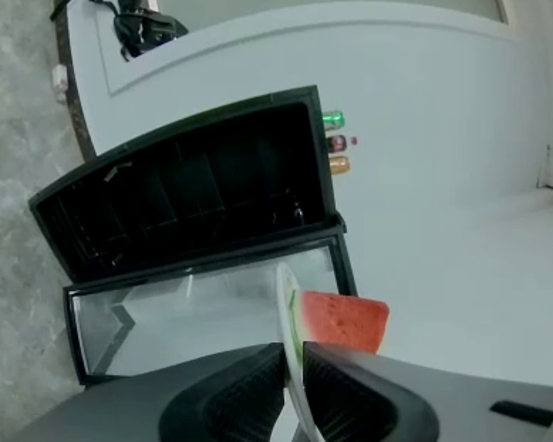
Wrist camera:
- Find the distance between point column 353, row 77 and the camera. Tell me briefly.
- It's 73 cm away.
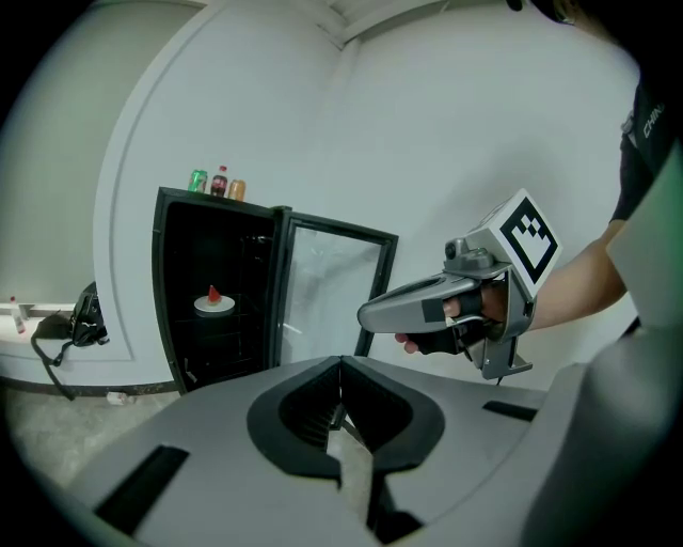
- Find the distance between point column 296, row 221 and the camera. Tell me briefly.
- It's 50 cm away.
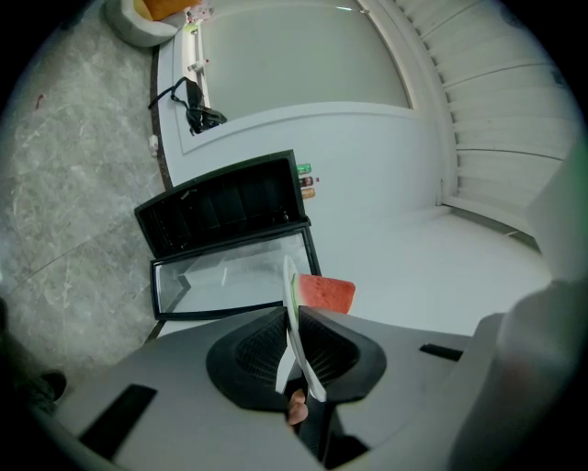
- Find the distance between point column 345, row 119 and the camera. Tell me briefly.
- It's 82 cm away.
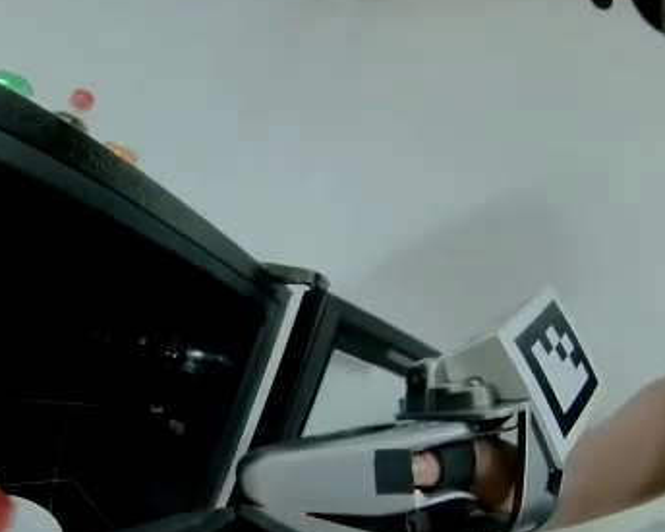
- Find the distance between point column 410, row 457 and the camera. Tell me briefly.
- It's 11 cm away.
